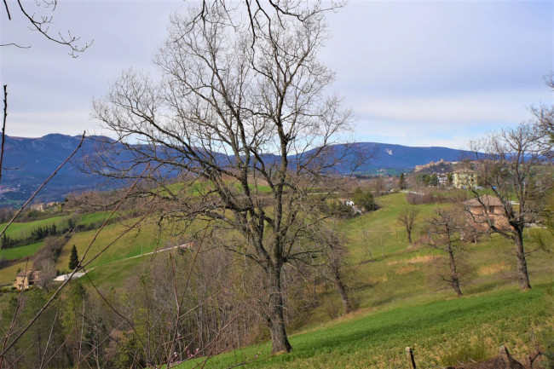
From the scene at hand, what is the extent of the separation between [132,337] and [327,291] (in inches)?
1332

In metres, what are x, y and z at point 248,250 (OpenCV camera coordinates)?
(-0.91, 2.13, 11.36)

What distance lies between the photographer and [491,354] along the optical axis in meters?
6.72

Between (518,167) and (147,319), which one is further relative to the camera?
(518,167)

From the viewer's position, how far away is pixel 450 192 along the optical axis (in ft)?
94.0

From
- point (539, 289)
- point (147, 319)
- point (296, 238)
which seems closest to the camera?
point (147, 319)

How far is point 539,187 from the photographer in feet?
62.7

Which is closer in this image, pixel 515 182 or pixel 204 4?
pixel 204 4

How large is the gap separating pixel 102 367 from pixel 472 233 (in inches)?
817

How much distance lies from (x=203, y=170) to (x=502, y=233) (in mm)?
17073

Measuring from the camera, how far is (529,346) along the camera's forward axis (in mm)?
7555

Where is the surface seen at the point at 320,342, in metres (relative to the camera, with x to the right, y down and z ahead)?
(1.49, 5.37, 12.07)

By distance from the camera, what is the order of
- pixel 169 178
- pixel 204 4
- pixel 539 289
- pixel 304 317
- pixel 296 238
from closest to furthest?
pixel 204 4 < pixel 169 178 < pixel 296 238 < pixel 539 289 < pixel 304 317

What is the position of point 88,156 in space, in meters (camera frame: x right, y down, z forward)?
(-4.40, -0.66, 8.27)

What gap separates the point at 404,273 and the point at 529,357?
3513 cm

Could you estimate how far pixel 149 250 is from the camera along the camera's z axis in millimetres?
9898

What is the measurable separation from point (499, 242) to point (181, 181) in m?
41.1

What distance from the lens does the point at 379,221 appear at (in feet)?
220

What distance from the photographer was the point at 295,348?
11.4 meters

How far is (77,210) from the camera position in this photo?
8.20m

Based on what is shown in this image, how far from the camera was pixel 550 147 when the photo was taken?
17469mm

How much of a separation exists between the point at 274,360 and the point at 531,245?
36.7 metres

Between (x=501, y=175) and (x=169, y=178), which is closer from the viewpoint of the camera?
(x=169, y=178)
